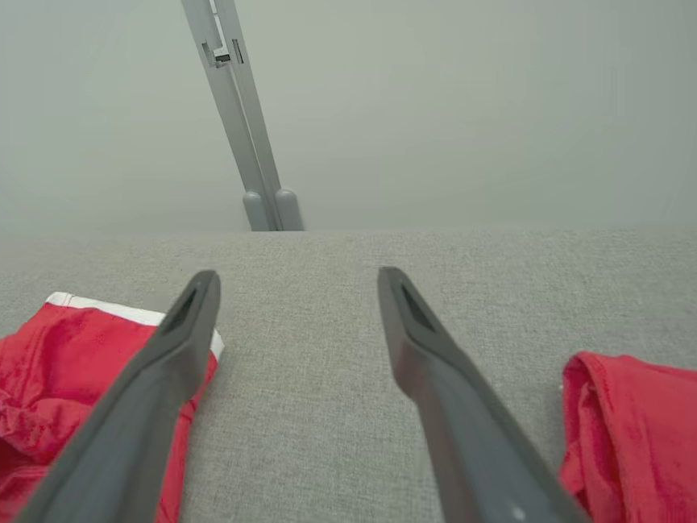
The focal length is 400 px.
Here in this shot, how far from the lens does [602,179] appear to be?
2.210 ft

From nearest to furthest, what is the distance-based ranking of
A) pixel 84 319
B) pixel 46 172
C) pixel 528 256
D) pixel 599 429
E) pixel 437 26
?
pixel 599 429, pixel 84 319, pixel 528 256, pixel 437 26, pixel 46 172

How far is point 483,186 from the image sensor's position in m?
0.70

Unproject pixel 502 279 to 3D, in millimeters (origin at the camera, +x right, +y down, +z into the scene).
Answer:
(119, 14, 333)

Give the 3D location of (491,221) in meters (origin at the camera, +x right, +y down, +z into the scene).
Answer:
(0.247, -0.071, 0.743)

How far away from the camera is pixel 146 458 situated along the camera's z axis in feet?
0.21

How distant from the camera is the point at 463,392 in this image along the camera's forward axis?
77 millimetres

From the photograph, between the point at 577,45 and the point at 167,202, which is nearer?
the point at 577,45

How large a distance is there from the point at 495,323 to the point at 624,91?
1.581 feet

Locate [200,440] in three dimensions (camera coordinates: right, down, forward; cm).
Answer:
(-9.3, 11.4, 24.3)

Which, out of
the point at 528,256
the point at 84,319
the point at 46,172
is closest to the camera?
the point at 84,319

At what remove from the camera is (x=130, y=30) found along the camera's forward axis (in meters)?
0.57

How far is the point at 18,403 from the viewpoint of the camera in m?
0.22

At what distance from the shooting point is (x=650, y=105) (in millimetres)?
594

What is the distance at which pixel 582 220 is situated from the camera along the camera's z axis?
28.40 inches

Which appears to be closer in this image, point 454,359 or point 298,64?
point 454,359

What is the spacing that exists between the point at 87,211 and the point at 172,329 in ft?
3.06

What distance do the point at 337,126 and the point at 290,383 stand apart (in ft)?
1.60

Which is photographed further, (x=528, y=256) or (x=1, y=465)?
(x=528, y=256)

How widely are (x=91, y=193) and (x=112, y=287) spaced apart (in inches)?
21.74

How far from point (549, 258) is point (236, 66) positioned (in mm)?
515

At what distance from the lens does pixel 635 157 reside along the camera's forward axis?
0.65m

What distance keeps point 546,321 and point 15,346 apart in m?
0.37
